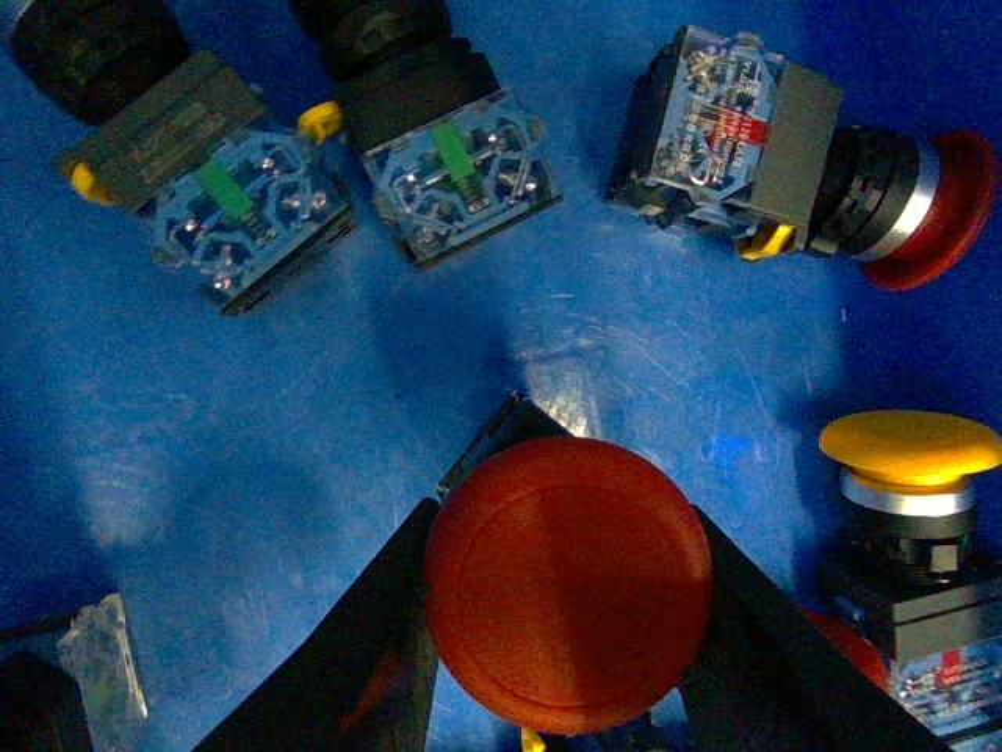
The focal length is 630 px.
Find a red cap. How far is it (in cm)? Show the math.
Position in the image: (569, 556)
Endpoints: (429, 585), (710, 585)
Span in the image = 710 - 429 = 281 px
Actual span ≈ 3.5 cm
Distance = focal length * actual span / span in the image = 630 * 3.5 / 281 = 7.8 cm
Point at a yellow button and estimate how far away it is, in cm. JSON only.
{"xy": [896, 447], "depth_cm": 14.5}
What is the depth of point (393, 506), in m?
0.16
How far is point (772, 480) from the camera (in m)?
0.17
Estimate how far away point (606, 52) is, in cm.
15.4
